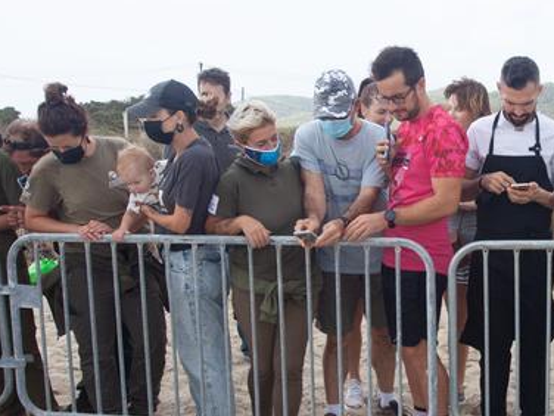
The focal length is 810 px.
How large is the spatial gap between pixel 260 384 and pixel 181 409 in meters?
1.26

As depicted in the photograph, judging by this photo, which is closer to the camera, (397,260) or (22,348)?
(397,260)

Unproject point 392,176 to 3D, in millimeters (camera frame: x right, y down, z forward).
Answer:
(673, -179, 4623)

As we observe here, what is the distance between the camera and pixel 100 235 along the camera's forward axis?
16.2ft

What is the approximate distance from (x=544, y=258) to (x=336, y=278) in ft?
3.82

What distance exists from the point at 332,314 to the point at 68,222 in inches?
66.6

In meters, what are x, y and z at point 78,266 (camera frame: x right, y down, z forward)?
(-1.15, 0.38, 5.37)

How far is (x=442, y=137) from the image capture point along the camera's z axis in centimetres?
433

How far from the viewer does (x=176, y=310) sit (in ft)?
16.7

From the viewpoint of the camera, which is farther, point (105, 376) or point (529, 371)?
point (105, 376)

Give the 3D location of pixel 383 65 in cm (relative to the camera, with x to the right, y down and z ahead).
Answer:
(59, -75, 437)

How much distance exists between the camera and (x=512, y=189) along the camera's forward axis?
168 inches

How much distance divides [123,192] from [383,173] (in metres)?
1.64

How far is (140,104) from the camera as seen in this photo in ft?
16.6

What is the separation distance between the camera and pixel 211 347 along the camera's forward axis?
5006mm

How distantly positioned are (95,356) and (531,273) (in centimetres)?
267

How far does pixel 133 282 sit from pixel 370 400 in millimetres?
1649

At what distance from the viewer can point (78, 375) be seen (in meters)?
7.13

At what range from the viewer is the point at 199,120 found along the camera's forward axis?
6.25 metres

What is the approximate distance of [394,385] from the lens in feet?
17.0
